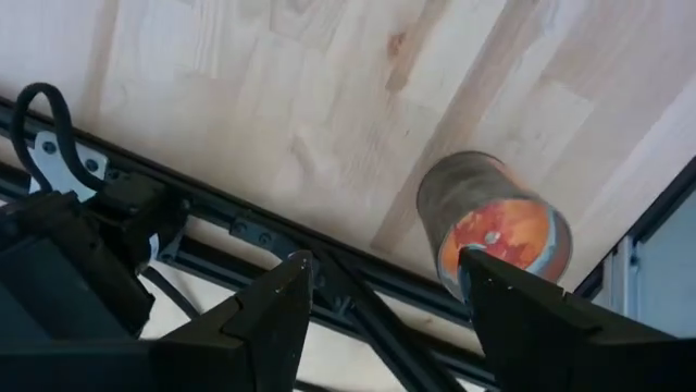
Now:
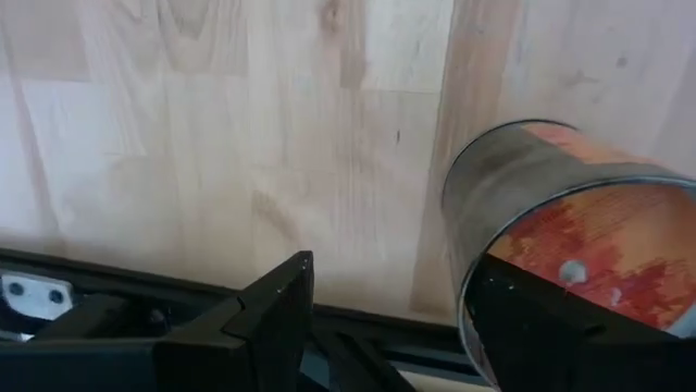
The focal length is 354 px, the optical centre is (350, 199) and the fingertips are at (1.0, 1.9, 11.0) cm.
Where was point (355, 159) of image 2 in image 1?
[374, 138]
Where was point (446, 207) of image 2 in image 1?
[425, 188]
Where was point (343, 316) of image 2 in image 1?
[325, 240]
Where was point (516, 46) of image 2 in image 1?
[492, 106]
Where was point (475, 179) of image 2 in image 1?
[456, 178]
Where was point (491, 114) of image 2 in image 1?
[465, 140]
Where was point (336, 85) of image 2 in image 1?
[382, 86]
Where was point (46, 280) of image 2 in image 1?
[85, 149]
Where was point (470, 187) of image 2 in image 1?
[451, 181]
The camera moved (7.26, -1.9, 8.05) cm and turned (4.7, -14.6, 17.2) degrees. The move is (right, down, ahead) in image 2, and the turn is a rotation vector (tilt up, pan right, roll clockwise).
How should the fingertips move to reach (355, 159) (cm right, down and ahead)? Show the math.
Same point in image 1: (374, 138)
Lens distortion: small
Without the rotation = (374, 138) rotated by (-4.7, 14.6, -17.2) degrees = (450, 147)
Shift in x = 450 - 355 = 95 px
Pixels from centre = 450 - 350 = 100 px
Depth = (focal length × move right - pixels from centre × move ahead) / shift = (354 × 7.26 - 100 × 8.05) / 95 = (2570.04 - 805) / 95 = 1765.04 / 95 = 18.6 cm
Right of the camera = (x - centre x) × depth / focal length = (355 - 350) × 18.6 / 354 = 0.3 cm
Down from the camera = (y - centre y) × depth / focal length = (159 - 199) × 18.6 / 354 = -2.1 cm
From the fingertips = (right, down, depth) - fingertips = (0.3, -2.1, 18.6) - (1.0, 1.9, 11.0) = (-0.7, -4.0, 7.6) cm
If I closed now, would that point be between the fingertips? no
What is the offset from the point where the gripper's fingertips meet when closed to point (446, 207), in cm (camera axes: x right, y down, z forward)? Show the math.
Same point in image 1: (425, 188)
Lens distortion: small
Without the rotation = (425, 188) rotated by (-4.7, 14.6, -17.2) degrees = (522, 179)
Shift in x = 522 - 446 = 76 px
Pixels from centre = 522 - 350 = 172 px
Depth = (focal length × move right - pixels from centre × move ahead) / shift = (354 × 7.26 - 172 × 8.05) / 76 = (2570.04 - 1384.6) / 76 = 1185.44 / 76 = 15.6 cm
Right of the camera = (x - centre x) × depth / focal length = (446 - 350) × 15.6 / 354 = 4.2 cm
Down from the camera = (y - centre y) × depth / focal length = (207 - 199) × 15.6 / 354 = 0.4 cm
From the fingertips = (right, down, depth) - fingertips = (4.2, 0.4, 15.6) - (1.0, 1.9, 11.0) = (3.2, -1.5, 4.6) cm
If I closed now, would that point be between the fingertips? no
